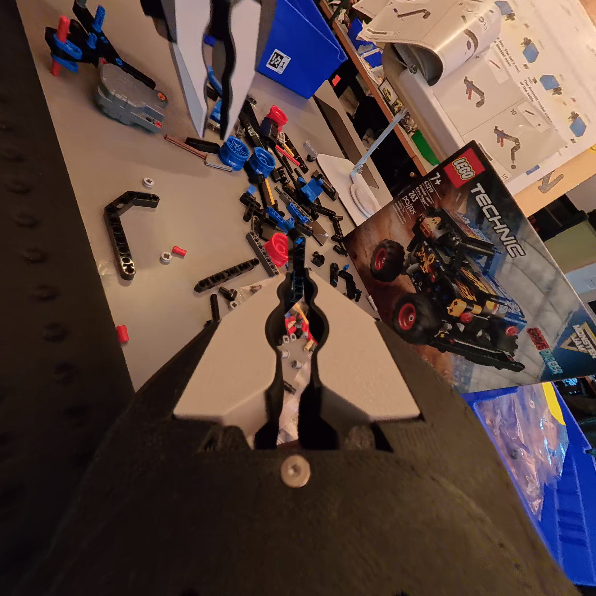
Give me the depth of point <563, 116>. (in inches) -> Roughly 14.7 in from the viewpoint.
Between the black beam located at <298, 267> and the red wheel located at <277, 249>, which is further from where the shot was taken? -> My answer is the red wheel.
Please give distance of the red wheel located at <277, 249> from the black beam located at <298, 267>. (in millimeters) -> The distance is about 123 mm.
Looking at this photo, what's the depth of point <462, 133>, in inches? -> Depth: 14.2 in.
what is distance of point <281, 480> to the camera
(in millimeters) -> About 48 mm.
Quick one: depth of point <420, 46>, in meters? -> Approximately 0.320 m.
